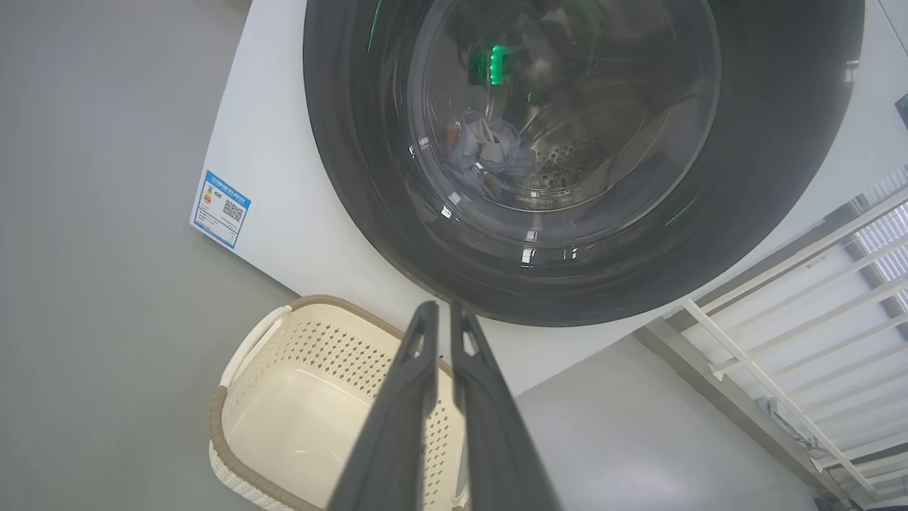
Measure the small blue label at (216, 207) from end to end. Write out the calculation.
True size ≈ 7.2 cm
Edge pixels: (198, 201), (244, 218)
Apparent size = √((244 − 198)² + (218 − 201)²) = 49 px
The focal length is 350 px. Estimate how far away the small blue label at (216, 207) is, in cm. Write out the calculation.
Depth = focal length × true size ÷ apparent size = 350 × 7.2 ÷ 49 = 51.4 cm
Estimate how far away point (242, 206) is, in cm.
47.2
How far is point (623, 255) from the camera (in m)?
0.389
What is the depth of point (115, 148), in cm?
52.8
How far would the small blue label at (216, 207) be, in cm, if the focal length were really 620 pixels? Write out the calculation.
Depth = focal length × true size ÷ apparent size = 620 × 7.2 ÷ 49 = 91.1 cm
